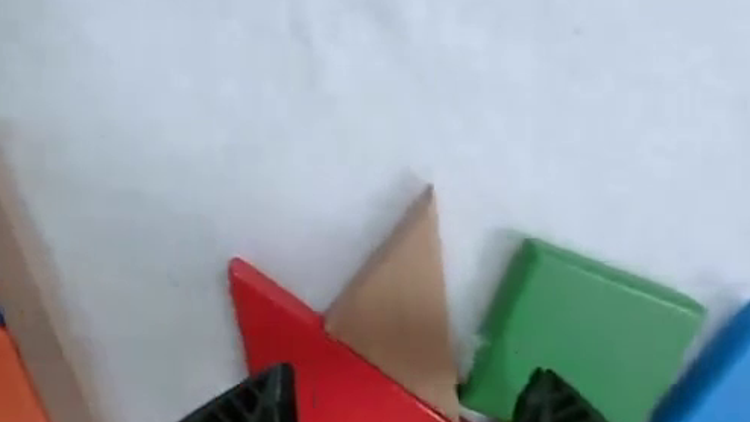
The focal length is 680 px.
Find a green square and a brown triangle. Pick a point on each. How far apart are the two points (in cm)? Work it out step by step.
Green square: pixel (574, 316), depth ≈ 12.9 cm
Brown triangle: pixel (389, 313), depth ≈ 13.3 cm
Gap across the image ≈ 3.4 cm
Depth gap = 13.3 − 12.9 = 0.4 cm
Total distance = √(gap across the image² + depth gap²) = √(3.4² + 0.4²) = 3.4 cm
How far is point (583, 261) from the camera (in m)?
0.127
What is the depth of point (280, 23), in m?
0.124
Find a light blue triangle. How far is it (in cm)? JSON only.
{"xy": [718, 419], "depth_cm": 13.5}
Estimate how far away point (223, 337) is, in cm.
14.6
